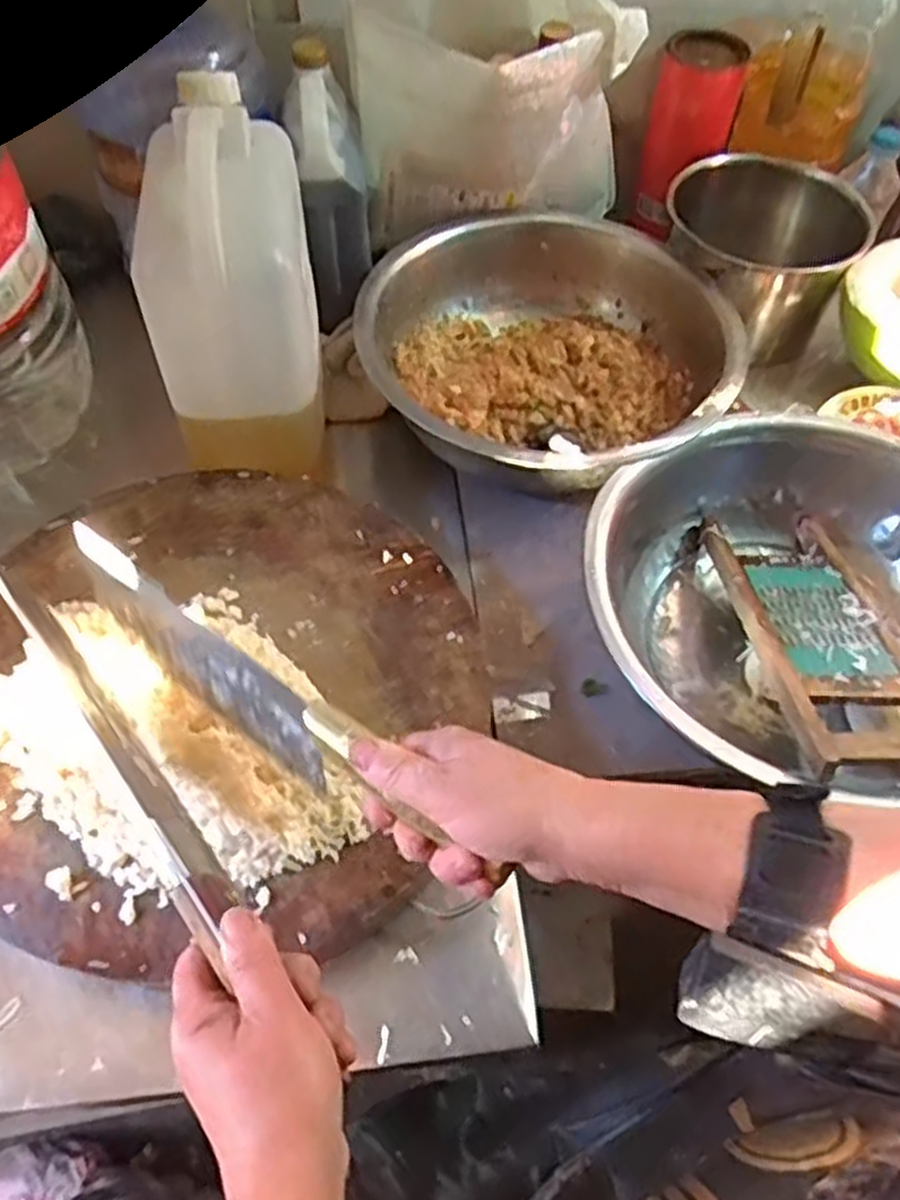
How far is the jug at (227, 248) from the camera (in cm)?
67.2
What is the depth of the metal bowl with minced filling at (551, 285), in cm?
79.0
